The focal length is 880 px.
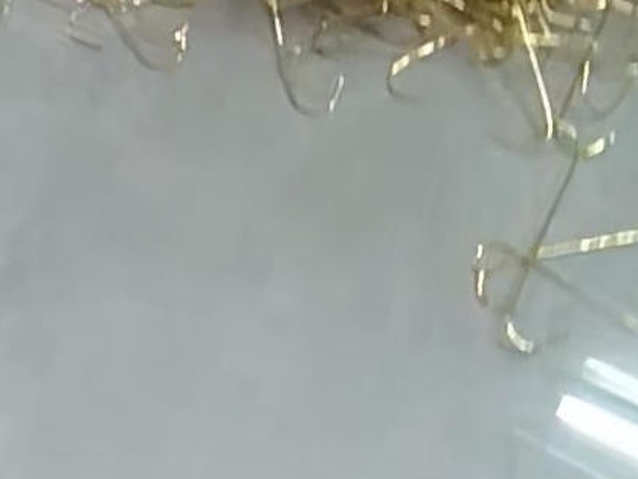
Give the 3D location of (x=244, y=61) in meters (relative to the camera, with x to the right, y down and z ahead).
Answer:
(-0.019, -0.045, 0.237)

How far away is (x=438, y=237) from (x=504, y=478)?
0.06 meters

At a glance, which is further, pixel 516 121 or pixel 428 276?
pixel 516 121

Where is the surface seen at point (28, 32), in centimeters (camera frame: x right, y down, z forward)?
(-7.7, -5.4, 24.5)

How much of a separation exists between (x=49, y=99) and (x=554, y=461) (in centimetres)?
15.2

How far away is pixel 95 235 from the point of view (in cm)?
20.3

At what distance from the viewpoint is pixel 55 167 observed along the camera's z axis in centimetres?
21.8

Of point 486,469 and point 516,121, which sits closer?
point 486,469

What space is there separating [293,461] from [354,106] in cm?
9.7

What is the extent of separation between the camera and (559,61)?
0.774 ft

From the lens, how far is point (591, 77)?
234mm

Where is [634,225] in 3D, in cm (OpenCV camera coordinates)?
(7.7, -0.3, 21.6)

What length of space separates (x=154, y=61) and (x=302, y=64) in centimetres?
3.9

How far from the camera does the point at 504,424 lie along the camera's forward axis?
0.614 ft

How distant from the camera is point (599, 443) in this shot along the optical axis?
0.610ft

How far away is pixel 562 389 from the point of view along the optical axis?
0.19 m

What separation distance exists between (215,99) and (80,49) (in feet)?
0.13

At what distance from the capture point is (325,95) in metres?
0.23

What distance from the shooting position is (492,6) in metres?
0.24
